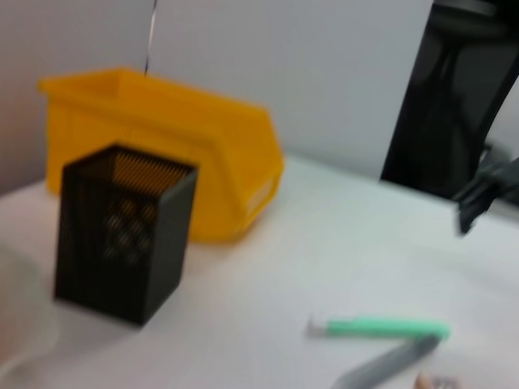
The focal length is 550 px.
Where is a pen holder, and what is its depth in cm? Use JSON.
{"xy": [126, 198], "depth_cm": 40.2}
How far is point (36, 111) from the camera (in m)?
0.637
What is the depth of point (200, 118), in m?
0.704
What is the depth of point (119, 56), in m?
0.778
